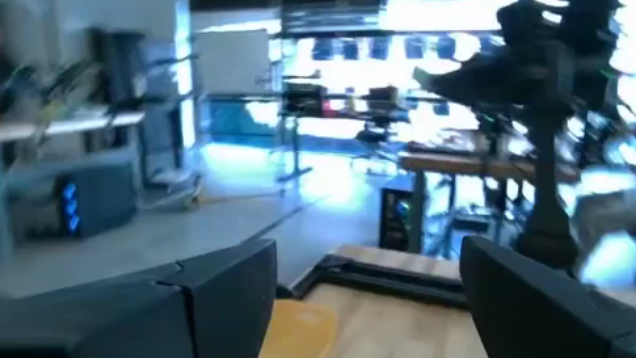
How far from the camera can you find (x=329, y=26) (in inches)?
180.49

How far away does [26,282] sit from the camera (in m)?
2.521

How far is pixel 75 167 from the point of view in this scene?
313.7cm

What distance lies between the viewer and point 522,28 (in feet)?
1.435

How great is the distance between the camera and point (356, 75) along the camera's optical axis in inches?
176.52

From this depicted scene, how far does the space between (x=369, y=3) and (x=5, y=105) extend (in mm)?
3375

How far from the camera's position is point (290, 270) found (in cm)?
269.9

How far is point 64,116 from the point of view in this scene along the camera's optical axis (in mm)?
3189

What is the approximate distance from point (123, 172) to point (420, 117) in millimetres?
2806

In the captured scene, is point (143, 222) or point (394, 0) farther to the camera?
point (394, 0)

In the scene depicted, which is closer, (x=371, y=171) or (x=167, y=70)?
(x=167, y=70)

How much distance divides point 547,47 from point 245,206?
363.1cm

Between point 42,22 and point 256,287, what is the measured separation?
452.5 centimetres

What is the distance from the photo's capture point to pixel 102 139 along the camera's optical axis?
3526mm

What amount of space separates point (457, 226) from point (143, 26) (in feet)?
11.913

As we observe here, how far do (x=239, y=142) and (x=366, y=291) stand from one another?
4.354m

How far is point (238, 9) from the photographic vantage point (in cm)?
483.6

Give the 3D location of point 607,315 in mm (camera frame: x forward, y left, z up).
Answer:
(63, -45, -21)

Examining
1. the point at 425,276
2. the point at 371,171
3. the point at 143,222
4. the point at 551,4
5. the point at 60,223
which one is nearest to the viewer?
the point at 551,4

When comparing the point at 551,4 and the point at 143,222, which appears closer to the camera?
the point at 551,4

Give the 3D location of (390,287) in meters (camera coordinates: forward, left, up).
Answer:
(0.733, -0.126, -0.189)

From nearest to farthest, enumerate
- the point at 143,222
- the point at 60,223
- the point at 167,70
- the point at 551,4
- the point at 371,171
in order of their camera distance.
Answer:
the point at 551,4 < the point at 60,223 < the point at 143,222 < the point at 167,70 < the point at 371,171

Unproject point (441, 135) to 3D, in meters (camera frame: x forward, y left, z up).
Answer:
(2.339, -0.684, 0.239)
